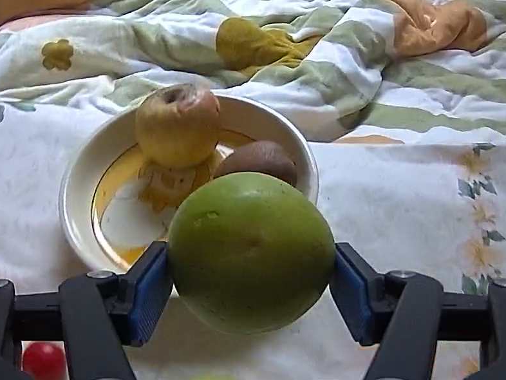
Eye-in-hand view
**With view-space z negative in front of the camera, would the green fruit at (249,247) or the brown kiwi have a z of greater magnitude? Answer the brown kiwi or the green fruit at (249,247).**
the brown kiwi

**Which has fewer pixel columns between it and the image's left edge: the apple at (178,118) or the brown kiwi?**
the apple

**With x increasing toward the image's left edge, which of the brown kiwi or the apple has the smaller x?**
the brown kiwi

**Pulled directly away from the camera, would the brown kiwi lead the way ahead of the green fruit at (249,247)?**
yes

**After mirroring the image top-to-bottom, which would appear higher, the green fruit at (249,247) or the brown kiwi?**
the green fruit

